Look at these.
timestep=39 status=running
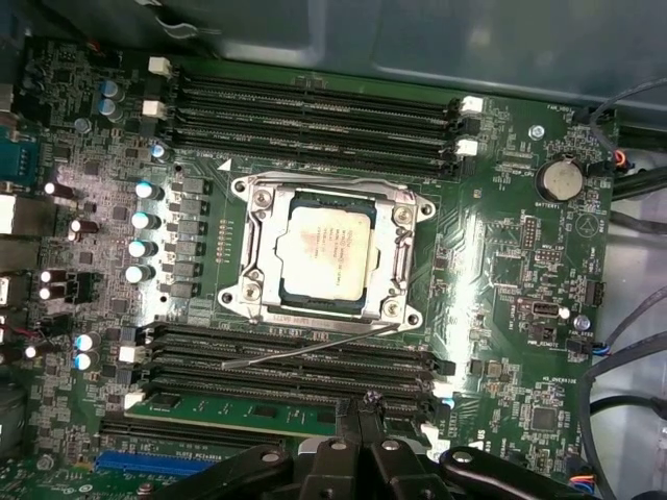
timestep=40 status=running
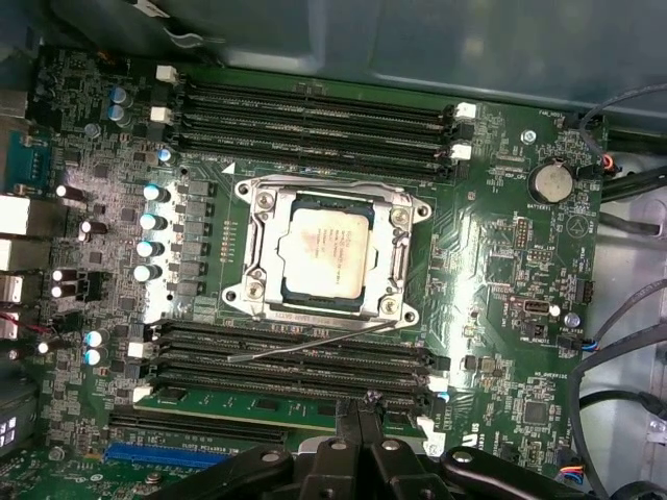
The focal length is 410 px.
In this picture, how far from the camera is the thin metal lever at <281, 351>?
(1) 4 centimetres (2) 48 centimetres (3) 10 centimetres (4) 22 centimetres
4

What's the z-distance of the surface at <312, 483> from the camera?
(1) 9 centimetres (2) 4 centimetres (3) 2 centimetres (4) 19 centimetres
1

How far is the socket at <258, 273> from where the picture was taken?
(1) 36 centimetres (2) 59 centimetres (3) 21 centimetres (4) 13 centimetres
3

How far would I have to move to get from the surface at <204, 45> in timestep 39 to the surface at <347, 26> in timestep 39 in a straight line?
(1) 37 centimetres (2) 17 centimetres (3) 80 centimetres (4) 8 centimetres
4

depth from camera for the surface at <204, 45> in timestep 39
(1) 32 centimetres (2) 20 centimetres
2

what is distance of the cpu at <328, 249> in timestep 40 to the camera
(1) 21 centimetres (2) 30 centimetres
1

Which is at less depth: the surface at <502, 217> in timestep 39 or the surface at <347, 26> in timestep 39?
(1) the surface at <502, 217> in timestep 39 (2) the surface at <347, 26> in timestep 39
2

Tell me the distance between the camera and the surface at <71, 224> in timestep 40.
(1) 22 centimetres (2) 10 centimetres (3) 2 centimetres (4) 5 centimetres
1

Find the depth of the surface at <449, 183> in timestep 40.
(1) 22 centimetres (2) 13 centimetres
1

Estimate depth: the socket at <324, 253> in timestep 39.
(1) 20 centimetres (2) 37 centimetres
1

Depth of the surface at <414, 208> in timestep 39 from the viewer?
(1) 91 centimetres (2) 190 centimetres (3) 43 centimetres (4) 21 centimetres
4

